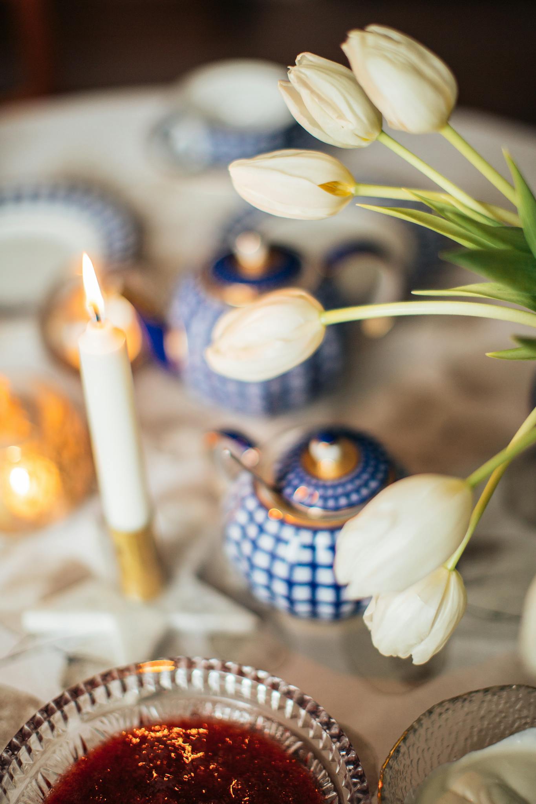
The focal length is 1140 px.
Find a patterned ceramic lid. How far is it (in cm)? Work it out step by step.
Location: (333, 470)
Endpoints: (275, 480), (390, 460)
Size in pixels = √((390 - 275)² + (480 - 460)²) = 117 px
True size ≈ 6.3 cm
Distance from the camera = focal length · true size / size in pixels = 1140 · 6.3 / 117 = 61.4 cm
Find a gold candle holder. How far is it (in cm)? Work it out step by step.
Location: (138, 563)
Endpoints: (130, 530), (147, 600)
Size in pixels = √((147 - 130)² + (600 - 530)²) = 72 px
True size ≈ 4.0 cm
Distance from the camera = focal length · true size / size in pixels = 1140 · 4.0 / 72 = 63.3 cm
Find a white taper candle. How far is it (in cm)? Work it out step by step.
Location: (112, 416)
Endpoints: (86, 257), (129, 530)
Size in pixels = √((129 - 86)² + (530 - 257)²) = 276 px
True size ≈ 14.3 cm
Distance from the camera = focal length · true size / size in pixels = 1140 · 14.3 / 276 = 59.1 cm
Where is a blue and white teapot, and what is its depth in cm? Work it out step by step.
Location: (244, 289)
Endpoints: (184, 379), (369, 241)
Size in pixels = √((369 - 184)² + (379 - 241)²) = 231 px
True size ≈ 15.2 cm
Distance from the camera = focal length · true size / size in pixels = 1140 · 15.2 / 231 = 75.0 cm
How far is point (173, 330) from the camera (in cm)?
77.5
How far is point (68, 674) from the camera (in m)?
0.61
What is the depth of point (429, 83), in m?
0.50
